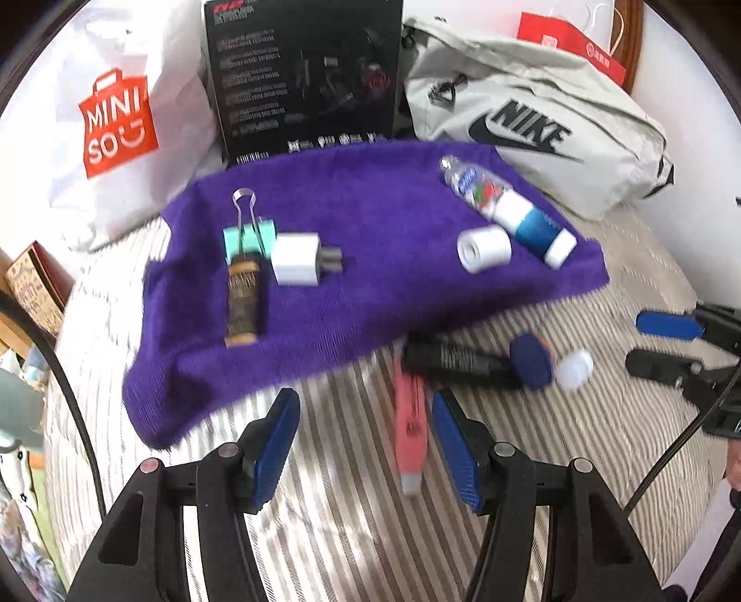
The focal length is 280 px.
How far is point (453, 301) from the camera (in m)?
0.148
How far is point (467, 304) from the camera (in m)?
0.153
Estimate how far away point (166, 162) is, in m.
0.200
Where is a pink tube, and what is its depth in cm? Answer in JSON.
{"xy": [410, 430], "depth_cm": 13.6}
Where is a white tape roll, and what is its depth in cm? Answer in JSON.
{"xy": [484, 250], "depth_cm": 18.3}
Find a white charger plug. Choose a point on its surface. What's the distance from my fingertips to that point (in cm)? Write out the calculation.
Where the fingertips would meet: pixel (365, 395), depth ≈ 13.1 cm
White charger plug: pixel (296, 259), depth ≈ 17.0 cm
Forward = object depth − fingertip depth = 17.0 − 13.1 = 3.9 cm
Right of the fingertips ≈ -4.3 cm
Down from the fingertips ≈ -7.4 cm
Total distance = √(forward² + right² + down²) = √(3.9² + (-4.3)² + (-7.4)²) = 9.4 cm
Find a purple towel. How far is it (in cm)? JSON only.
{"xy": [370, 222], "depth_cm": 22.8}
